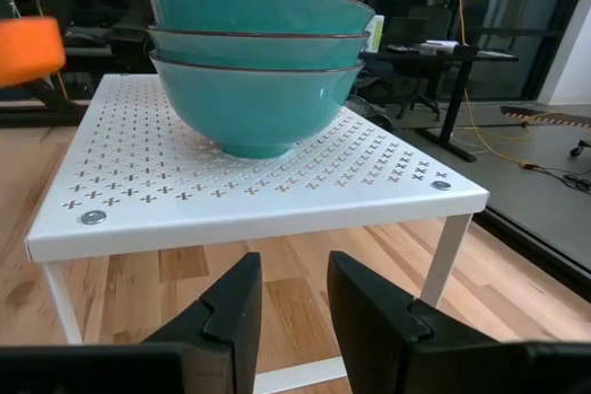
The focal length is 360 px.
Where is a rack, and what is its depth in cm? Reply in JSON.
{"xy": [257, 185], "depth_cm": 18.6}
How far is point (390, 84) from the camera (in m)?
3.466
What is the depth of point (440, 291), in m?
0.232
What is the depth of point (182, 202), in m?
0.166
